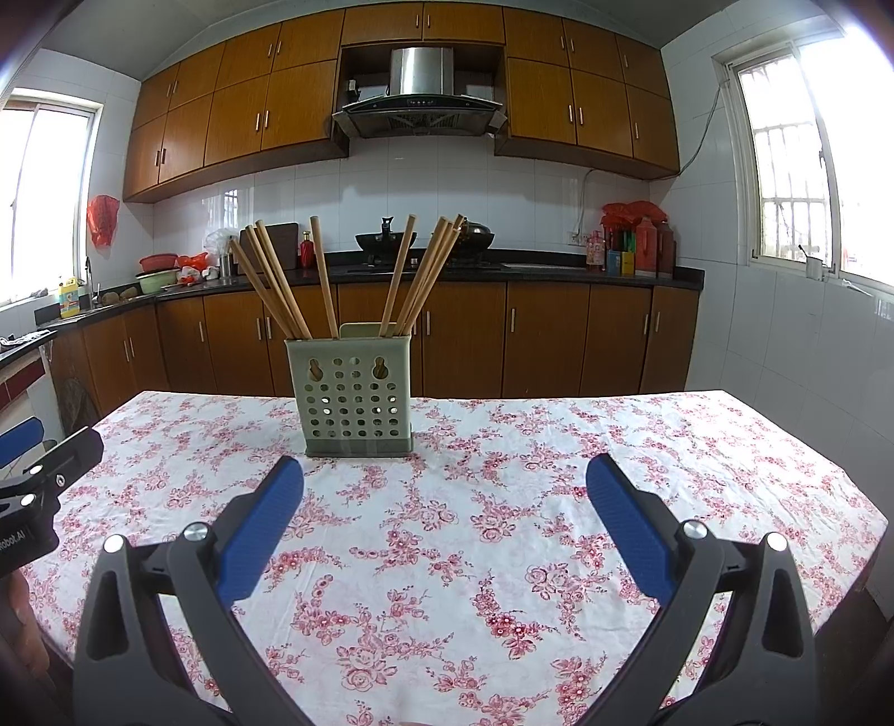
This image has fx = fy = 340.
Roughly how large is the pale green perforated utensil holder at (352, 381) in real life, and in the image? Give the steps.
True size ~ 15.3 cm
Edges: (347, 323), (350, 456)
Size in the image = sqrt((350 - 347)**2 + (456 - 323)**2) = 133 px
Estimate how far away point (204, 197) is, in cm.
171.9
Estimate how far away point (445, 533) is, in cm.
26.7
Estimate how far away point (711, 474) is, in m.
0.31
